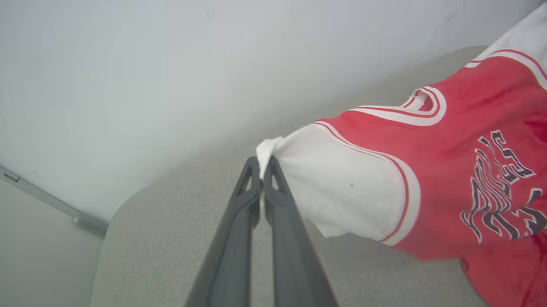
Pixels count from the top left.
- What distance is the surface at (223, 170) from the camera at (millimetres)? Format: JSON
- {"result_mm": 470}
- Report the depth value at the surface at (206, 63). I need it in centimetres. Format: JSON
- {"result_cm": 51.7}
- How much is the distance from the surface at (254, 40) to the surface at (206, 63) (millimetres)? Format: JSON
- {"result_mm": 134}
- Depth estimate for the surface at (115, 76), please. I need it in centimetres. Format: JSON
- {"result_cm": 47.0}
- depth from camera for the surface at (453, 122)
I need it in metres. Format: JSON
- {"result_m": 0.250}
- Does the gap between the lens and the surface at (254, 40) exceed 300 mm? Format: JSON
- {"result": true}
